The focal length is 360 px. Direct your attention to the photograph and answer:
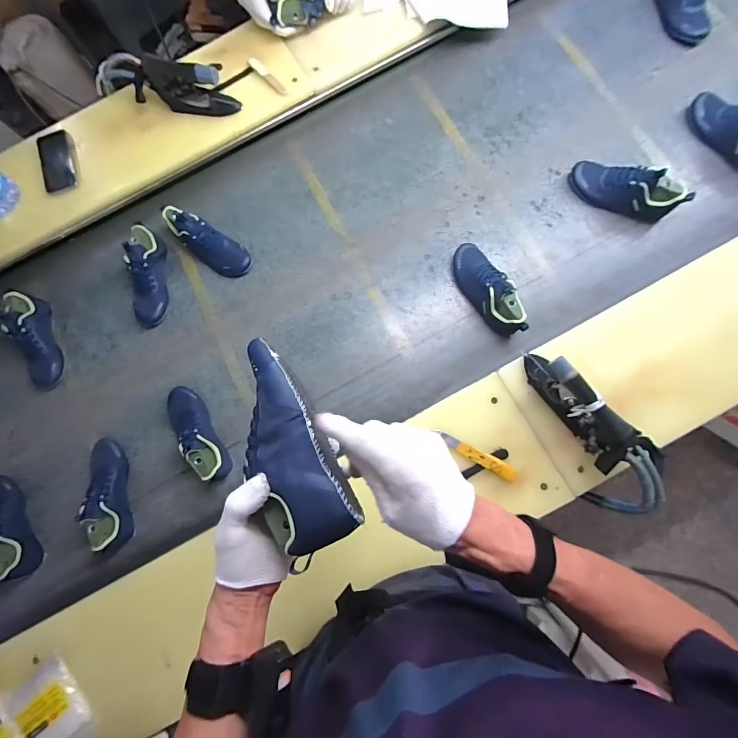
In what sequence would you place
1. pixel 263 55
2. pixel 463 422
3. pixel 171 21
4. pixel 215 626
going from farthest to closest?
pixel 171 21
pixel 263 55
pixel 463 422
pixel 215 626

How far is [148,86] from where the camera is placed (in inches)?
32.82

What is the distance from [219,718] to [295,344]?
0.615 m

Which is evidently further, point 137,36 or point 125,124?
point 137,36

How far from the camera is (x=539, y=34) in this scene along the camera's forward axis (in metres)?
0.904

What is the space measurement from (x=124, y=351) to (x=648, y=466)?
3.539 feet

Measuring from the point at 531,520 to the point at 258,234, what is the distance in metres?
0.817

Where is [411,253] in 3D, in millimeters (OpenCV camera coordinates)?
(98, -265, 820)

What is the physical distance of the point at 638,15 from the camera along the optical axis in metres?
0.909

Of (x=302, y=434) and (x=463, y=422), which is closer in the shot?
(x=302, y=434)

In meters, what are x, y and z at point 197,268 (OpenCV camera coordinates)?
(-0.397, -0.234, 0.827)

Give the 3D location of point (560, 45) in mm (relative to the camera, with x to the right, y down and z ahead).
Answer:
(482, -814, 901)

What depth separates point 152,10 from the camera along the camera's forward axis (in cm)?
155.0

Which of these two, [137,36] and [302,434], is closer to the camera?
[302,434]

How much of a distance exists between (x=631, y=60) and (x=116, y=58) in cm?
127.8

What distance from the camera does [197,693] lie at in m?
0.313

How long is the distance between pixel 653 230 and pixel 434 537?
0.902 metres

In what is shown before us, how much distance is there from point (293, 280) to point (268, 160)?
1.110ft

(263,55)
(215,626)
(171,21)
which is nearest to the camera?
(215,626)

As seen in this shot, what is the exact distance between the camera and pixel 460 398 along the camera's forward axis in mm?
708

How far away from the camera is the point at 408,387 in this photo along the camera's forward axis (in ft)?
2.526

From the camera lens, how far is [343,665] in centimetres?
36.6

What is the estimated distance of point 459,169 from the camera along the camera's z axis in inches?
33.49
